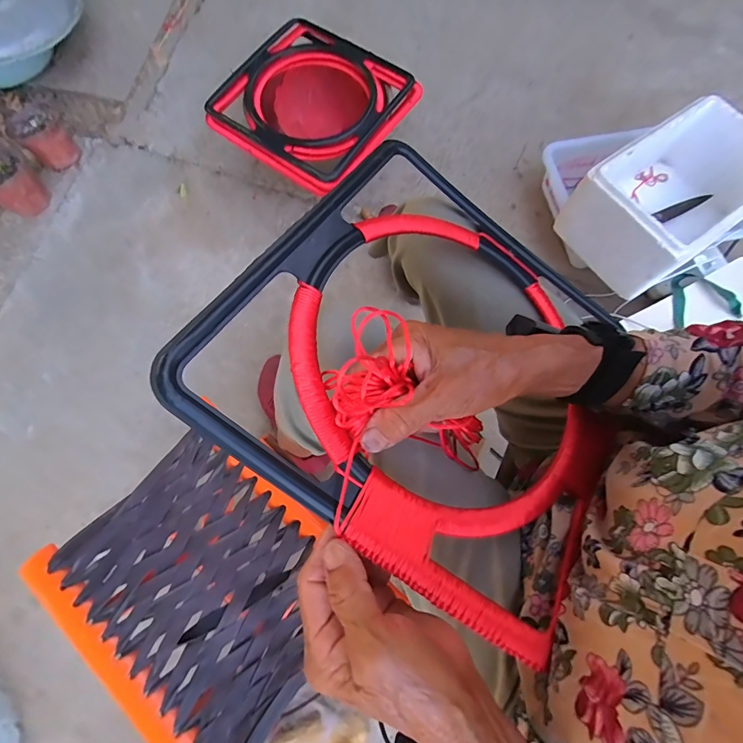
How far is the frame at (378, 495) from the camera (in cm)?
31.5
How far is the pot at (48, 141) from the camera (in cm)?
90.9
